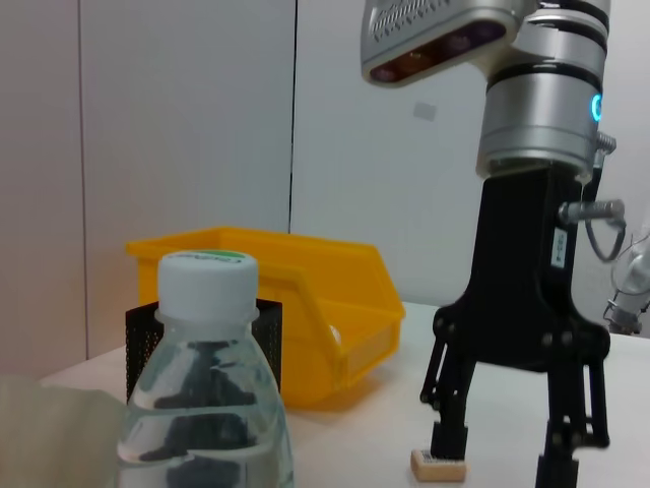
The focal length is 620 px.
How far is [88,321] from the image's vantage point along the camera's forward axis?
1.955 ft

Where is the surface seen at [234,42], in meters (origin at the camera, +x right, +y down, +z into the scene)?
(-0.102, -0.248, 0.754)

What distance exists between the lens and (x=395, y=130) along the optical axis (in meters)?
0.858

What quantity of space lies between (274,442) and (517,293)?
158 mm

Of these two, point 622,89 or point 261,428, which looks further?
point 622,89

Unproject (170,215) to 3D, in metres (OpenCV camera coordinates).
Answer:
(-0.163, -0.035, 0.682)

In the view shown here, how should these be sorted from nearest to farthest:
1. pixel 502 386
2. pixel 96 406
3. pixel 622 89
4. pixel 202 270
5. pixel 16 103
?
pixel 202 270
pixel 96 406
pixel 16 103
pixel 502 386
pixel 622 89

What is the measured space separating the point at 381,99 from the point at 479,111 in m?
0.135

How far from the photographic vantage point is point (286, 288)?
479mm

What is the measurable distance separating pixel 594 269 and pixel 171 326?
249.9cm

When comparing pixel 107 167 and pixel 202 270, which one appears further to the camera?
pixel 107 167

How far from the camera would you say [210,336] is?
19.0cm

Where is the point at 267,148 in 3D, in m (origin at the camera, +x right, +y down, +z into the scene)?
(-0.070, -0.135, 0.853)

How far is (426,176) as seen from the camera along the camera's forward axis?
2.797 ft

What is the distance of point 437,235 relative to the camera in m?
0.859

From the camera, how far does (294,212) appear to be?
93.3 cm

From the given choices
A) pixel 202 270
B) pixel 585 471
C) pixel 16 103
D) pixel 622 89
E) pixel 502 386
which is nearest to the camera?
pixel 202 270

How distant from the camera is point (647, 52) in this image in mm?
2256

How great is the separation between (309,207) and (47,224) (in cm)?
44.4

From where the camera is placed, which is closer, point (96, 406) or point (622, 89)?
point (96, 406)

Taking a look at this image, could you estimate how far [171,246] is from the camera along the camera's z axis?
1.940 ft

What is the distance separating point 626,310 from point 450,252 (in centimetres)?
131.0

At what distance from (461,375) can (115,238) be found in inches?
15.71
